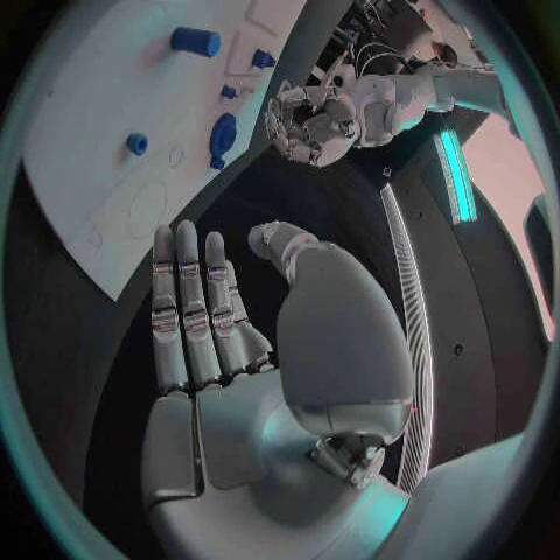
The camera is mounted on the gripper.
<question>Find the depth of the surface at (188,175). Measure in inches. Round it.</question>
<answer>8 in</answer>
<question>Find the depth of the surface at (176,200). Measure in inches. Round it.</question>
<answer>8 in</answer>
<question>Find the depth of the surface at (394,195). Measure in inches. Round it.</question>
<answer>92 in</answer>
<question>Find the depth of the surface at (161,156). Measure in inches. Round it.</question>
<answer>5 in</answer>
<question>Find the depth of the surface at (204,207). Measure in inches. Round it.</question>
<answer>13 in</answer>
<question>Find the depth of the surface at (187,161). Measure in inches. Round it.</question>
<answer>7 in</answer>
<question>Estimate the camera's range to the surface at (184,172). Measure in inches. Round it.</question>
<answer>7 in</answer>
